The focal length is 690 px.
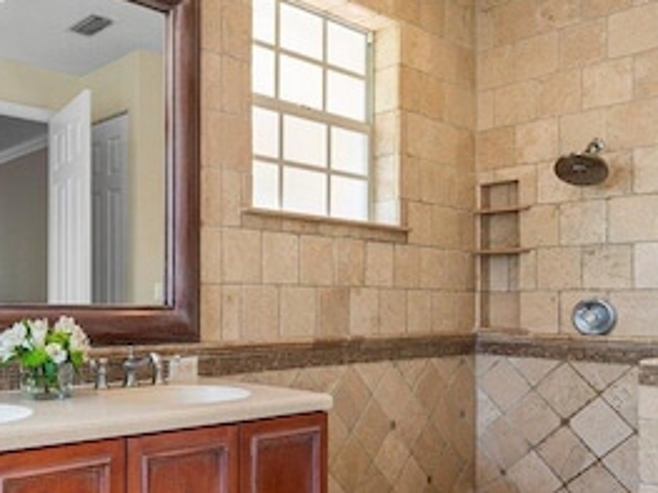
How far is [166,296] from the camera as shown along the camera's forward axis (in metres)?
2.16

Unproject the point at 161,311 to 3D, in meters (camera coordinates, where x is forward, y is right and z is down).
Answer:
(2.12, -0.54, 0.21)

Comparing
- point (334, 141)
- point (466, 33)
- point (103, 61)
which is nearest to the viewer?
point (103, 61)

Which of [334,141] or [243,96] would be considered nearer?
[243,96]

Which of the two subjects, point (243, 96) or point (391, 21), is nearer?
point (243, 96)

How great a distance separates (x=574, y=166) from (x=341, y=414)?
1.44 meters

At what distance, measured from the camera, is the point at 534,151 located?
11.4 ft

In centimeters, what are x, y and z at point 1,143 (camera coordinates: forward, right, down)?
(182, -92, -29)

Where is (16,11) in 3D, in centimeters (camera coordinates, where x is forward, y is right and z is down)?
(187, -89, -66)

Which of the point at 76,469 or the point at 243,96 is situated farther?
the point at 243,96

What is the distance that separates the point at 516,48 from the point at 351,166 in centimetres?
104

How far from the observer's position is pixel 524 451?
10.9 feet

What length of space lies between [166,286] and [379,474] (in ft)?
4.28

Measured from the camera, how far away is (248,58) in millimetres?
2513

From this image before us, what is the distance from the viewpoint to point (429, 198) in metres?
3.32

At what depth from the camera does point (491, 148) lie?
11.8 feet

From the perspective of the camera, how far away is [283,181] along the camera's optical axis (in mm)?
2762

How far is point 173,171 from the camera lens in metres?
2.20

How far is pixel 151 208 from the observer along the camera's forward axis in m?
2.14

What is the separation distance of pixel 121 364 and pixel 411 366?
1488mm

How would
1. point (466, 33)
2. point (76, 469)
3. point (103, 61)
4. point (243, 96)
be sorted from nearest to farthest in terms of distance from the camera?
point (76, 469) < point (103, 61) < point (243, 96) < point (466, 33)

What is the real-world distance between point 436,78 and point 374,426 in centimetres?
162

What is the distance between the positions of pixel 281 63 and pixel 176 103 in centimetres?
69
